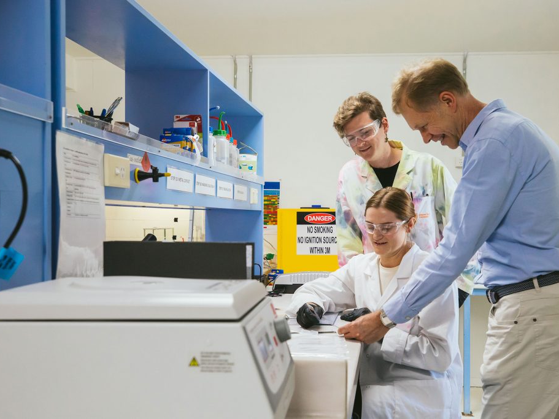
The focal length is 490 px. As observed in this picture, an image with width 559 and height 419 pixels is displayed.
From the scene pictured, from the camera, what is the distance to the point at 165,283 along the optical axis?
0.83m

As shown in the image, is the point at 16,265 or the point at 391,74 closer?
the point at 16,265

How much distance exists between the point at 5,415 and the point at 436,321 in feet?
4.60

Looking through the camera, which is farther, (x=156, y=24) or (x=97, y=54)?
(x=97, y=54)

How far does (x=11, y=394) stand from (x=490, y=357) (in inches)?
50.6

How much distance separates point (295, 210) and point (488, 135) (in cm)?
197

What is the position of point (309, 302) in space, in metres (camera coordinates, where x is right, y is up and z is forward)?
(0.12, -0.37, 1.97)

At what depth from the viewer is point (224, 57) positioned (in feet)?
14.2

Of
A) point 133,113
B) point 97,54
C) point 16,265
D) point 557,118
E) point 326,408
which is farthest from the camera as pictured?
point 557,118

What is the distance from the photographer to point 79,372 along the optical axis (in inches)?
27.2

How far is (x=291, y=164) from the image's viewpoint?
427 cm

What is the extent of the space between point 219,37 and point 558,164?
2963 millimetres

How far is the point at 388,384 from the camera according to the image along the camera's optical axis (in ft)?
5.85

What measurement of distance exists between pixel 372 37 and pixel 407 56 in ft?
1.79

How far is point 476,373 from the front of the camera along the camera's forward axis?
162 inches

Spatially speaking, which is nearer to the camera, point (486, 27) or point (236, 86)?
point (486, 27)

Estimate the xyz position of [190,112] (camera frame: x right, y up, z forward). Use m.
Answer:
(-0.38, 0.42, 2.11)

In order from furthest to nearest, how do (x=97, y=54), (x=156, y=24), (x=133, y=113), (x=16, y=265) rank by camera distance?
(x=133, y=113) → (x=97, y=54) → (x=156, y=24) → (x=16, y=265)

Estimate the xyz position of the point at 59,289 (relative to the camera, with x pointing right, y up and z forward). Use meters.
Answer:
(-0.34, -0.12, 0.76)

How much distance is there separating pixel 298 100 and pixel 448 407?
10.1 feet

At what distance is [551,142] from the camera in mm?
1438

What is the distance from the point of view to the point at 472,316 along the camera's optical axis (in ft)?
13.6

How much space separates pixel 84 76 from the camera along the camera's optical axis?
14.5 feet
